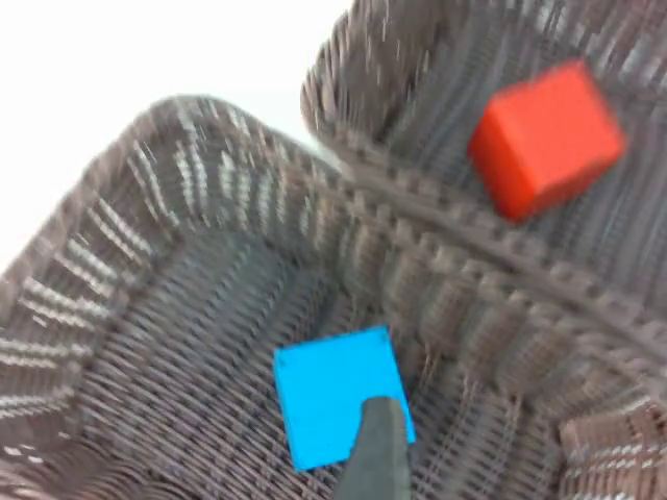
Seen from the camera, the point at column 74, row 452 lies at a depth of 28.6 centimetres.
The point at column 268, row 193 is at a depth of 31.9 centimetres.
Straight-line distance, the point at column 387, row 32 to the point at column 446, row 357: 17.0 centimetres.
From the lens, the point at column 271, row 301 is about 32.8 centimetres away.
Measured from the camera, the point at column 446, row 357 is 32.8 centimetres away.
